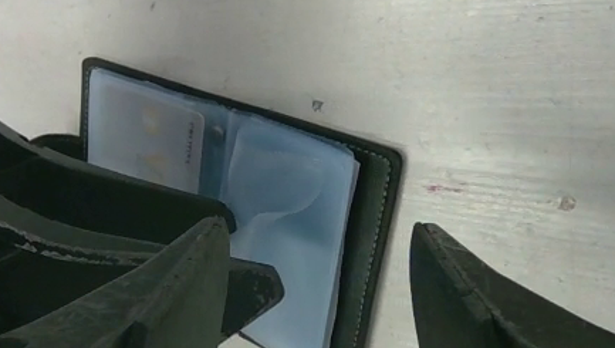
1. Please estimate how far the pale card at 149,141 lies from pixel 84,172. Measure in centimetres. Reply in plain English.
Best guess: 5.2 cm.
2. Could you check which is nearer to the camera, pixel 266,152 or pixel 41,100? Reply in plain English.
That's pixel 266,152.
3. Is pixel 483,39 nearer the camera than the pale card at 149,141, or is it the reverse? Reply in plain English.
That would be pixel 483,39.
